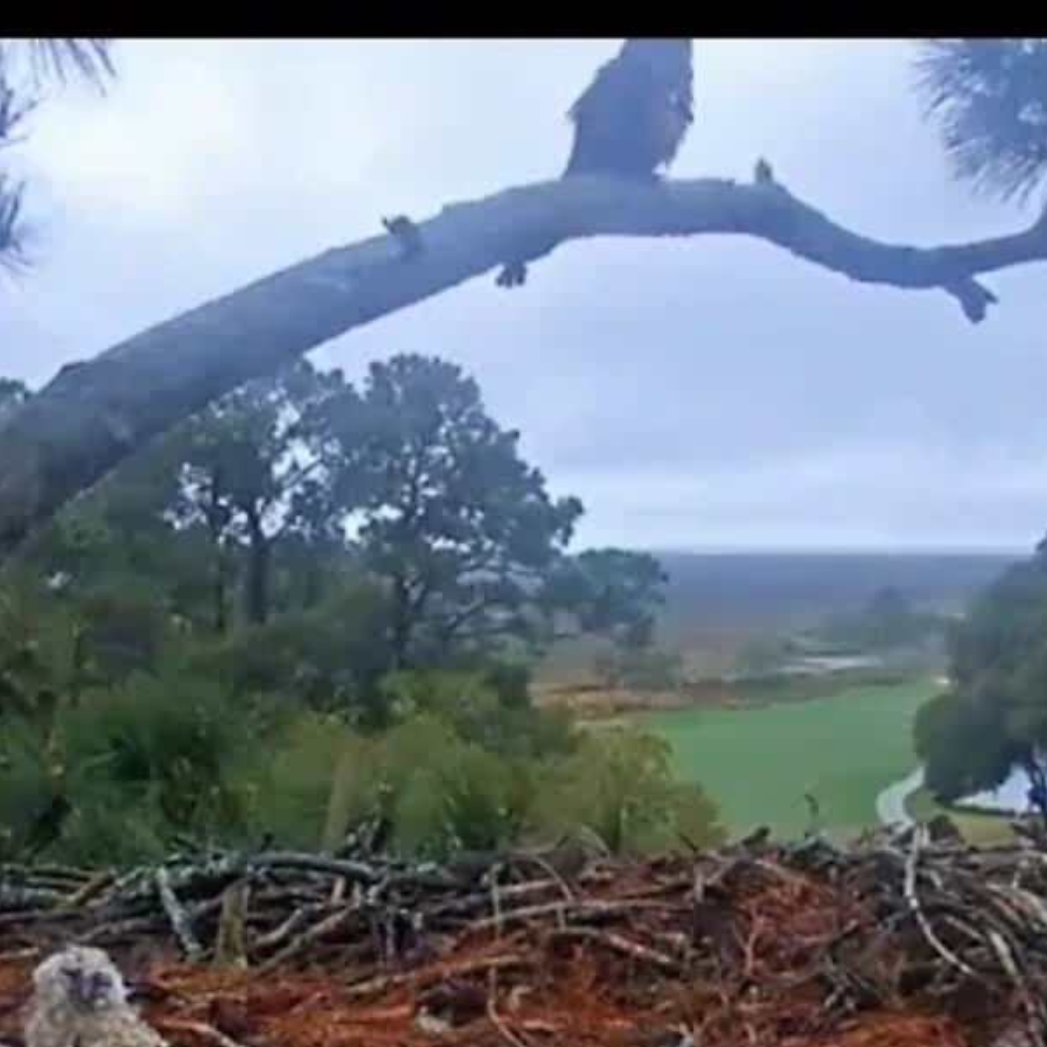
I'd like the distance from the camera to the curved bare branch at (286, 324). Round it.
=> 3.5 meters
